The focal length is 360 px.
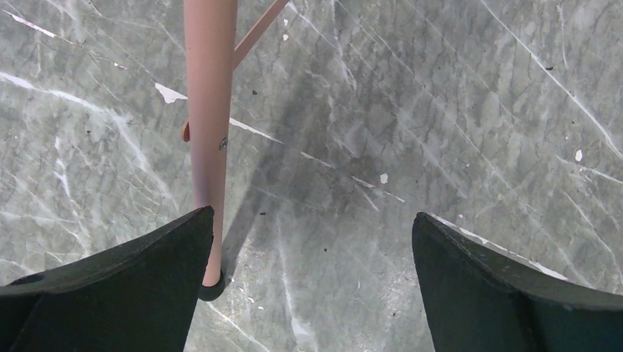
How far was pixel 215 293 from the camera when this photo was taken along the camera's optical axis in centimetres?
25.6

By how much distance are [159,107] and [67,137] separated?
0.224 ft

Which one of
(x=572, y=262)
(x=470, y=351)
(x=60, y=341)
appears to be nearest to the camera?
(x=60, y=341)

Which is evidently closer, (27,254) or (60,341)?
(60,341)

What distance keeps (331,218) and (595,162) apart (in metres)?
0.20

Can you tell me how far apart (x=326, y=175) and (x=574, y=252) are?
18.7 cm

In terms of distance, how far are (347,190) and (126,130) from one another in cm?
16.1

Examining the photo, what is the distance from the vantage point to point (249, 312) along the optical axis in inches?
10.04

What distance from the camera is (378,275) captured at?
25.3 cm

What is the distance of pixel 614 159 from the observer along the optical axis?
25.0 cm

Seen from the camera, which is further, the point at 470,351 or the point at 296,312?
the point at 296,312

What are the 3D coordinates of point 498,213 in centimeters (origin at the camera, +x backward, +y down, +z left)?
(-25.2, 2.7, -13.5)

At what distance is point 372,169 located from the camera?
254 millimetres

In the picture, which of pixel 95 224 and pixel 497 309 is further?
pixel 95 224

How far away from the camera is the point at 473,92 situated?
253 mm

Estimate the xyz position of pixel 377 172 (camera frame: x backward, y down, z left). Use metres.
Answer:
(-0.254, -0.003, -0.047)

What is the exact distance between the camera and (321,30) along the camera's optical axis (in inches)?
10.04

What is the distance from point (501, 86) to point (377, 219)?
0.431 ft

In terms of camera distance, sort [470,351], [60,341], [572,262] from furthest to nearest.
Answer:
[572,262] → [470,351] → [60,341]

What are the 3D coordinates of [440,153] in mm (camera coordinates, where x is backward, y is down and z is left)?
(-253, -16, -92)

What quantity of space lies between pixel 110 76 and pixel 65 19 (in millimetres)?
51

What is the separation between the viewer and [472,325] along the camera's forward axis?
0.09 metres

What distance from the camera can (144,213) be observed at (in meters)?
0.26
